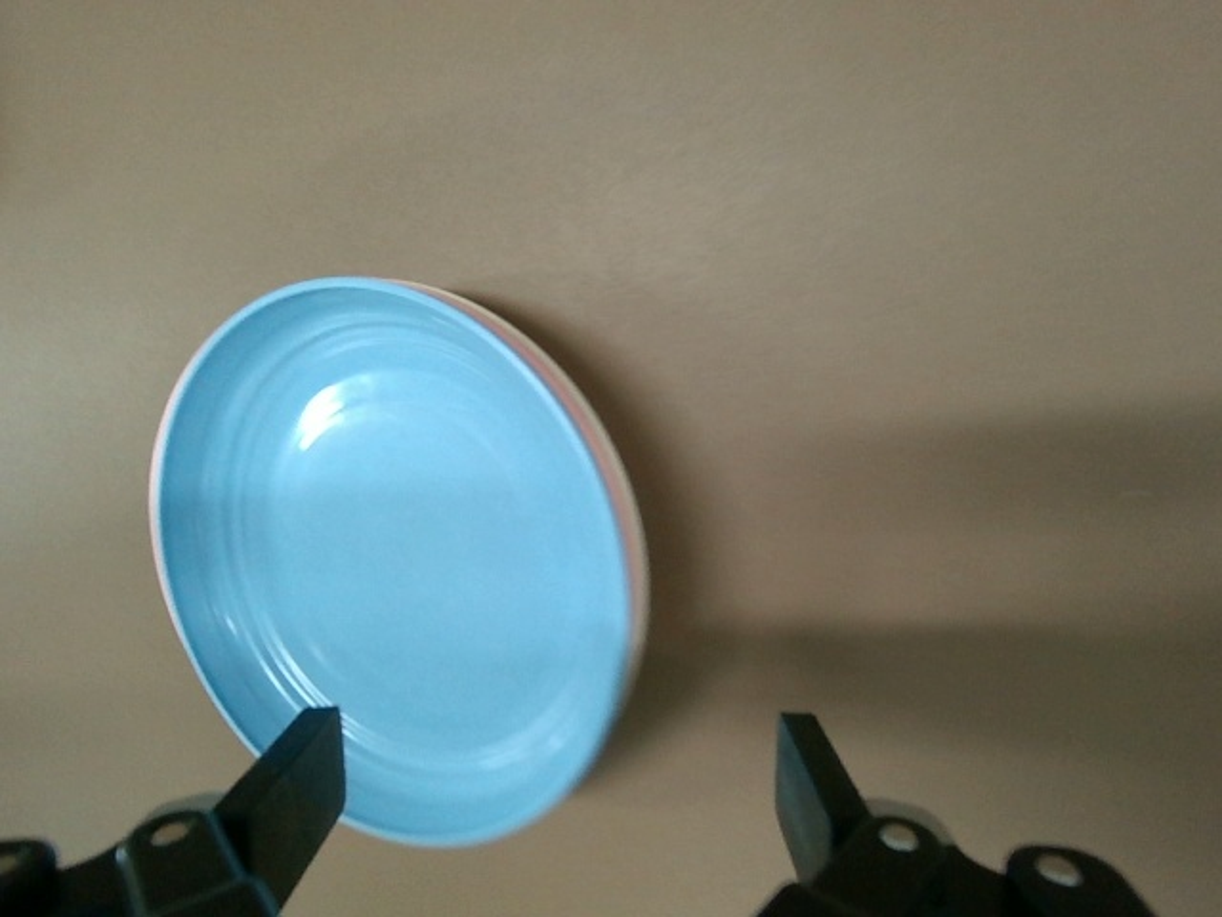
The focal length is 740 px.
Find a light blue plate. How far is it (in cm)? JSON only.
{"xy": [396, 530], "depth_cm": 28.4}
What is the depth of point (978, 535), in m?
0.223
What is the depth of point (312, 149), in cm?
28.3
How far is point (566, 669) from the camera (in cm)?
25.4
